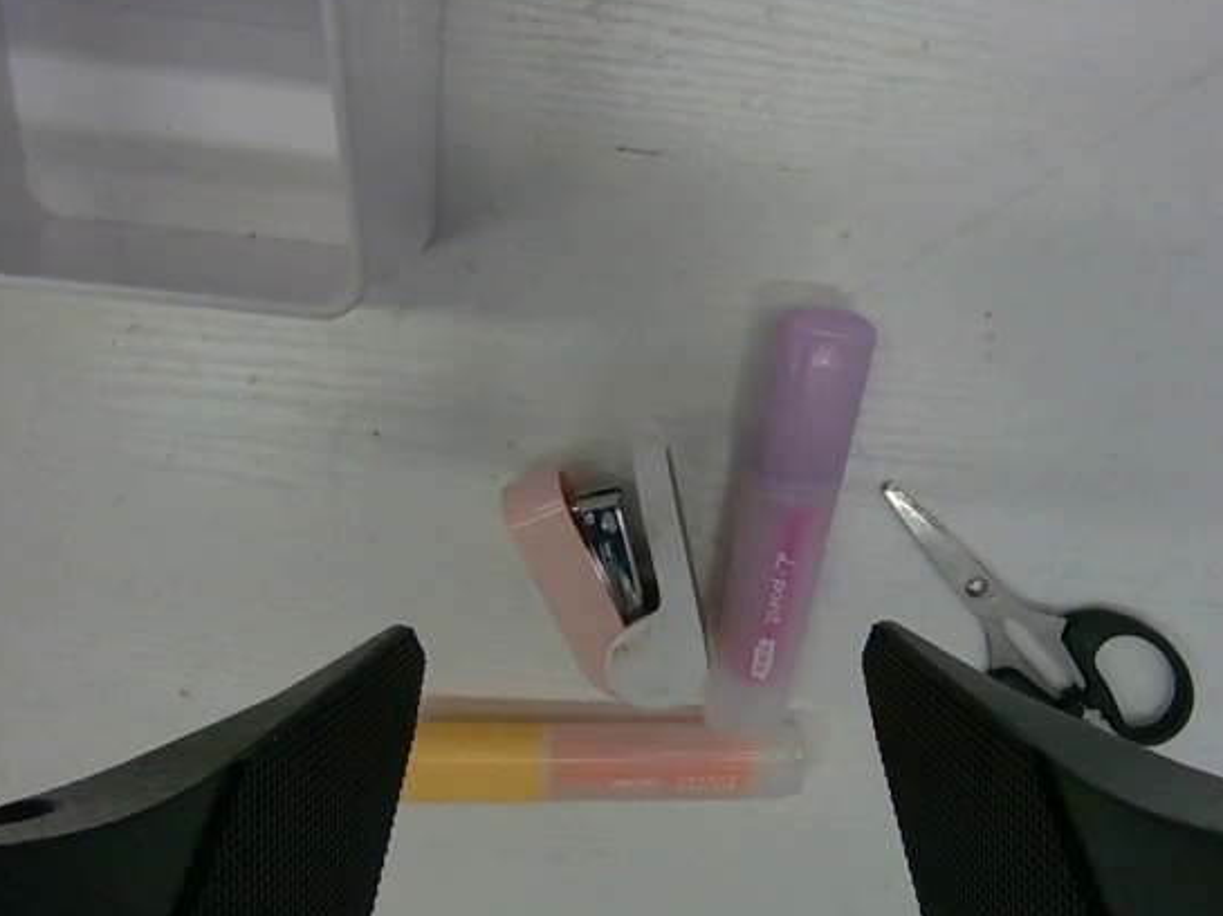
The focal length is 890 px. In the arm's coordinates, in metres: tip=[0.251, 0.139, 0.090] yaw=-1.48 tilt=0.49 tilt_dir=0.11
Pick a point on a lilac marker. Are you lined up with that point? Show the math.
Lilac marker: pixel (820, 355)
Spot straight below the gripper: (647, 498)
Gap right in the image ~ 0.039 m
Gap up in the image ~ 0.032 m
Image right, in the arm's axes = (cos(yaw), sin(yaw)) = (cos(-1.48), sin(-1.48)) = (0.091, -0.996)
Image up, in the arm's axes = (-sin(yaw), cos(yaw)) = (0.996, 0.091)
Move = gap right * image right + gap up * image up = 0.039 * (0.091, -0.996) + 0.032 * (0.996, 0.091) = (0.035, -0.036) m
Goal = tip + move = (0.251, 0.139) + (0.035, -0.036) = (0.286, 0.103) m
Length of the move = sqrt(0.035**2 + (-0.036)**2) = 0.050 m
Lined up (within 0.02 m)? 0.050 >= 0.02, so no
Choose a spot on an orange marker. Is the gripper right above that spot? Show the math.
Orange marker: pixel (465, 759)
Spot straight below the gripper: (647, 498)
Gap right in the image ~ -0.050 m
Gap up in the image ~ -0.079 m
Image right, in the arm's axes = (cos(yaw), sin(yaw)) = (cos(-1.48), sin(-1.48)) = (0.091, -0.996)
Image up, in the arm's axes = (-sin(yaw), cos(yaw)) = (0.996, 0.091)
Move = gap right * image right + gap up * image up = -0.050 * (0.091, -0.996) + (-0.079) * (0.996, 0.091) = (-0.083, 0.043) m
Goal = tip + move = (0.251, 0.139) + (-0.083, 0.043) = (0.168, 0.182) m
Length of the move = sqrt((-0.083)**2 + 0.043**2) = 0.093 m
Lined up (within 0.02 m)? 0.093 >= 0.02, so no
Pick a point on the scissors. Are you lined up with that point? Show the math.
Scissors: pixel (1073, 636)
Spot straight below the gripper: (647, 498)
Gap right in the image ~ 0.118 m
Gap up in the image ~ -0.049 m
Image right, in the arm's axes = (cos(yaw), sin(yaw)) = (cos(-1.48), sin(-1.48)) = (0.091, -0.996)
Image up, in the arm's axes = (-sin(yaw), cos(yaw)) = (0.996, 0.091)
Move = gap right * image right + gap up * image up = 0.118 * (0.091, -0.996) + (-0.049) * (0.996, 0.091) = (-0.038, -0.122) m
Goal = tip + move = (0.251, 0.139) + (-0.038, -0.122) = (0.213, 0.017) m
Length of the move = sqrt((-0.038)**2 + (-0.122)**2) = 0.128 m
Lined up (within 0.02 m)? 0.128 >= 0.02, so no
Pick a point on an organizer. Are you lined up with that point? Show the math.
Organizer: pixel (187, 135)
Spot straight below the gripper: (647, 498)
Gap right in the image ~ -0.101 m
Gap up in the image ~ 0.080 m
Image right, in the arm's axes = (cos(yaw), sin(yaw)) = (cos(-1.48), sin(-1.48)) = (0.091, -0.996)
Image up, in the arm's axes = (-sin(yaw), cos(yaw)) = (0.996, 0.091)
Move = gap right * image right + gap up * image up = -0.101 * (0.091, -0.996) + 0.080 * (0.996, 0.091) = (0.070, 0.108) m
Goal = tip + move = (0.251, 0.139) + (0.070, 0.108) = (0.321, 0.247) m
Length of the move = sqrt(0.070**2 + 0.108**2) = 0.129 m
Lined up (within 0.02 m)? 0.129 >= 0.02, so no
